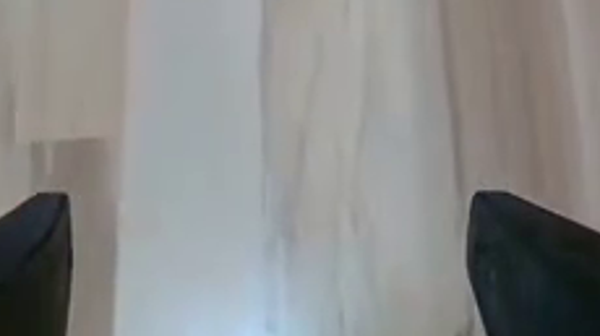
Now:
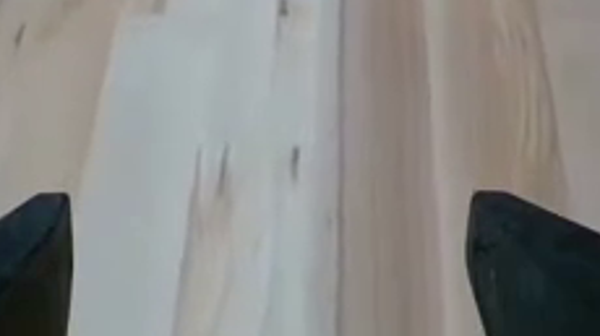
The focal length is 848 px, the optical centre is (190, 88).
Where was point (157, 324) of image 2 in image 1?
[243, 110]
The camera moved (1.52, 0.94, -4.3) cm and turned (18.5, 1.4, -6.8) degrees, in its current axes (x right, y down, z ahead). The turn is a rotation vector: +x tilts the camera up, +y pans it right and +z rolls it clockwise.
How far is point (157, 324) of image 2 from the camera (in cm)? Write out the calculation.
Match in image 1: (243, 110)
Lens distortion: small
With the camera's turn undone = (243, 110) rotated by (-18.5, -1.4, 6.8) degrees = (205, 401)
Shift in y = 401 - 324 = 77 px
Pixels from centre = 401 - 88 = 313 px
Depth = (focal length · move down - pixels from centre · move ahead) / shift = (848 · 0.94 - 313 · (-4.3)) / 77 = (797.12 - (-1345.9)) / 77 = 2143.02 / 77 = 27.8 cm
